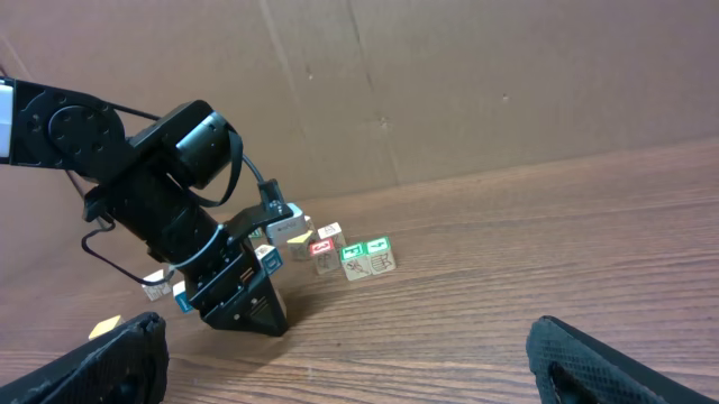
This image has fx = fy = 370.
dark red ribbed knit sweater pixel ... no dark red ribbed knit sweater visible
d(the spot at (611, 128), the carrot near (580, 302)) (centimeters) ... not in the image
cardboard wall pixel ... (472, 90)
